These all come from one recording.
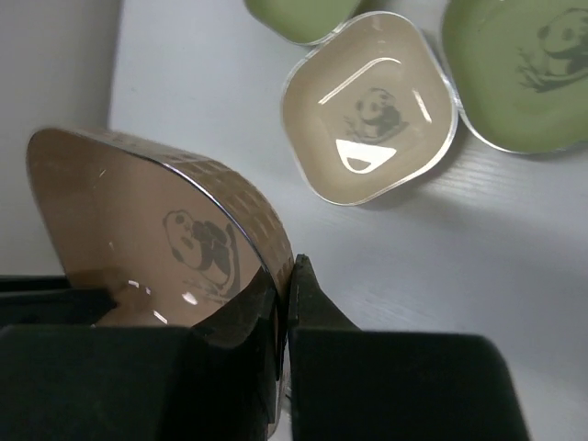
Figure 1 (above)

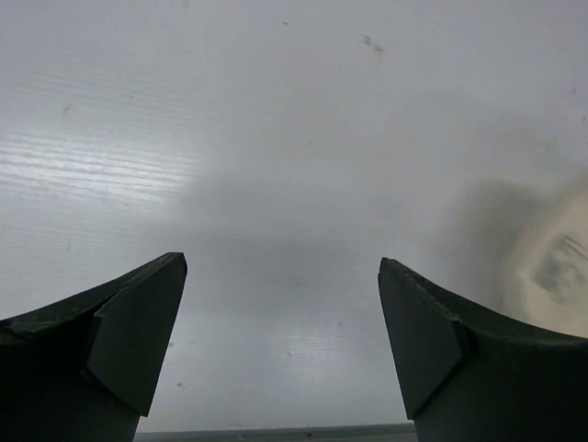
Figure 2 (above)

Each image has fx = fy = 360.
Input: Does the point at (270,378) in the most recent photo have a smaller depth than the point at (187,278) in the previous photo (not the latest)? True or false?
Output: false
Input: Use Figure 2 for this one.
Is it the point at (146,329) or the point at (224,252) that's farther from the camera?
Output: point at (224,252)
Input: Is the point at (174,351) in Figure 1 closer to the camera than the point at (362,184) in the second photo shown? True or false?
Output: true
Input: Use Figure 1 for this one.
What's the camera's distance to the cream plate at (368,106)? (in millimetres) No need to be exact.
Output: 336
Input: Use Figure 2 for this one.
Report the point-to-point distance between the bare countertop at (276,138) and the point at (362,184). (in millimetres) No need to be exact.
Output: 97
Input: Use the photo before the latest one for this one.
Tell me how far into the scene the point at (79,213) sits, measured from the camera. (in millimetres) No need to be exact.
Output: 184
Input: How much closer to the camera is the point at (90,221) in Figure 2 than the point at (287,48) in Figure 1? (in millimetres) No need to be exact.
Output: 84
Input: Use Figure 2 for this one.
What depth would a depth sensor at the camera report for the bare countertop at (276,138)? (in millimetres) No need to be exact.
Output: 330
